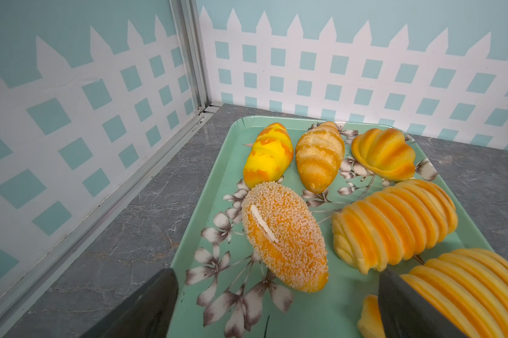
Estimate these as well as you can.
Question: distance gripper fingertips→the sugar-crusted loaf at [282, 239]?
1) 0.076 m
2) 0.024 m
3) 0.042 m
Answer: 1

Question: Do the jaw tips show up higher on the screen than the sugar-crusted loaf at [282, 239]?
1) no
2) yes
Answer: 1

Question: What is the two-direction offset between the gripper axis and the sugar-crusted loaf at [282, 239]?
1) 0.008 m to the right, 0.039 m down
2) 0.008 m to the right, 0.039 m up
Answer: 1

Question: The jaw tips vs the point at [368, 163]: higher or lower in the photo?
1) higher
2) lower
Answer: 2

